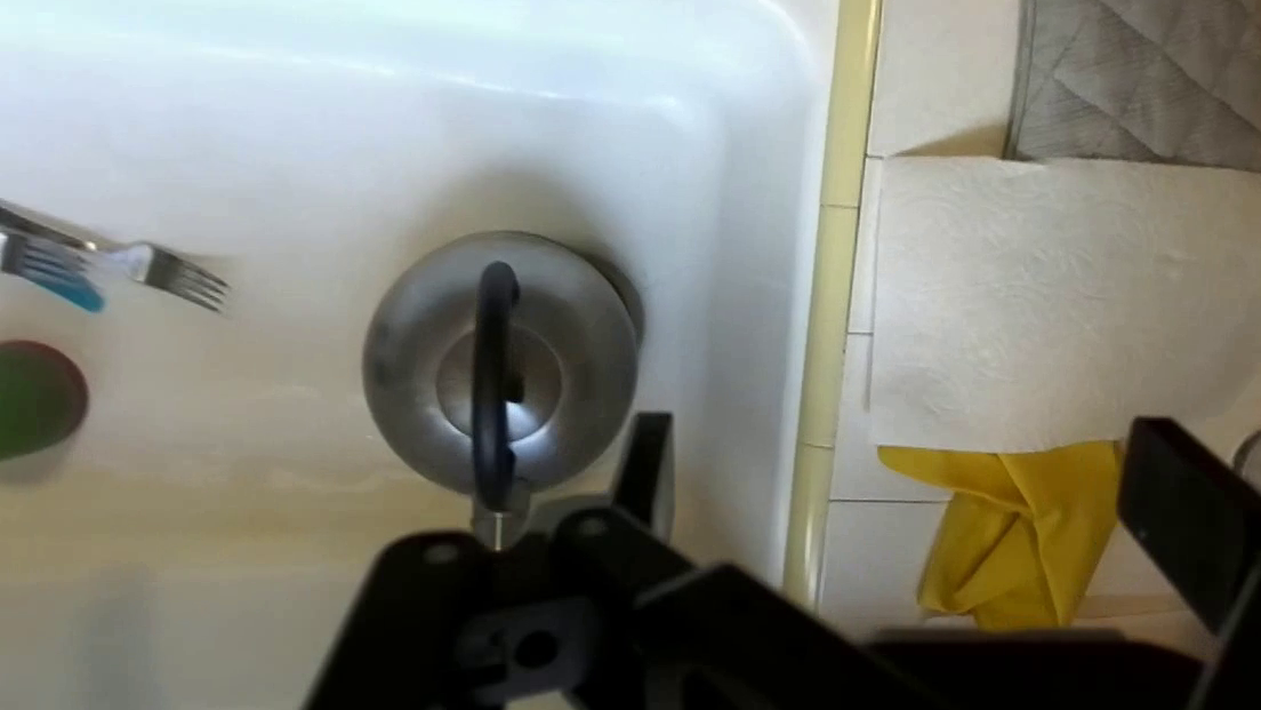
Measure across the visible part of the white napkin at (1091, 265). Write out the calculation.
True span ≈ 16.9 cm
Edges: (1085, 439), (1096, 162)
Span in pixels = √((1096 − 1085)² + (439 − 162)²) = 277 px
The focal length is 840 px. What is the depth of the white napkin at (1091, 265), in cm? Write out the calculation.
Distance = focal length × true span / span in pixels = 840 × 16.9 / 277 = 51.2 cm
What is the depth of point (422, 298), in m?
0.548
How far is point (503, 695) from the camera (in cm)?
11.5
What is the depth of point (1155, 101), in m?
0.493
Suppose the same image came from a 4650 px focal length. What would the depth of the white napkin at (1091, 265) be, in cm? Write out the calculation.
Distance = focal length × true span / span in pixels = 4650 × 16.9 / 277 = 283.7 cm
